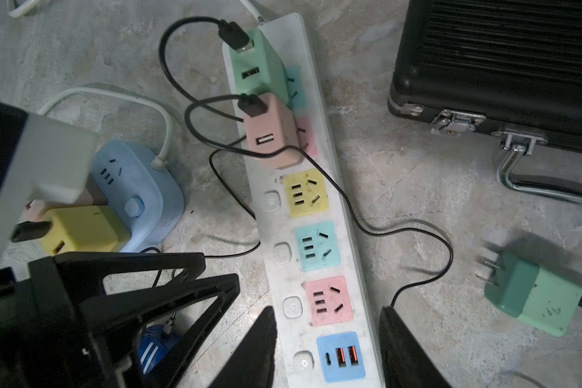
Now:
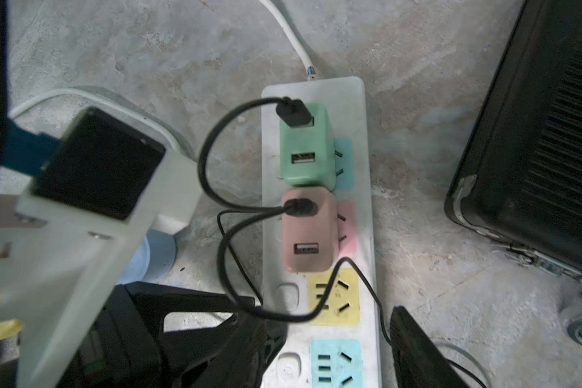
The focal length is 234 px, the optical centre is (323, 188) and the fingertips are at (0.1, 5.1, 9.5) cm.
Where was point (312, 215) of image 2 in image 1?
[264, 111]
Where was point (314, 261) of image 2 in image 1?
[272, 146]
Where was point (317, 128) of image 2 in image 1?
[257, 47]
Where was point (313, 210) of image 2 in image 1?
[264, 109]
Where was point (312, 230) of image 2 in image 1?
[267, 124]
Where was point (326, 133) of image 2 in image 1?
[266, 50]
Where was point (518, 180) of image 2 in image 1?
[419, 50]
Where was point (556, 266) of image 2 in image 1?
[467, 117]
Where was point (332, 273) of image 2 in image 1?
[303, 176]
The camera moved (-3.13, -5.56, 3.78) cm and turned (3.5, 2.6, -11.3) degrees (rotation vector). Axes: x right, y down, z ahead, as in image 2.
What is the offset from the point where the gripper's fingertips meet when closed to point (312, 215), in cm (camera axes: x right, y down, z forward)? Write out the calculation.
Same point in image 1: (264, 111)
Lens distortion: small, but non-square pixels can throw off triangulation
Depth ~ 11.6 cm
Right of the camera = (x - centre x) * depth / focal length = (312 - 323) * 11.6 / 234 = -0.5 cm
Down from the camera = (y - centre y) * depth / focal length = (215 - 188) * 11.6 / 234 = 1.3 cm
Offset = (right, down, depth) - fingertips = (-0.5, 1.3, 11.6) - (0.1, 5.1, 9.5) = (-0.6, -3.8, 2.1) cm
Would closing now pinch that exact spot? no
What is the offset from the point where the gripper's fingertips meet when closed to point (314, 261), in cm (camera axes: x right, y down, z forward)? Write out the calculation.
Same point in image 1: (272, 146)
Lens distortion: small, but non-square pixels can throw off triangulation
Depth ~ 11.5 cm
Right of the camera ~ -0.4 cm
Down from the camera ~ 3.4 cm
Offset = (right, down, depth) - fingertips = (-0.4, 3.4, 11.5) - (0.1, 5.1, 9.5) = (-0.5, -1.7, 2.0) cm
Would closing now pinch that exact spot? no
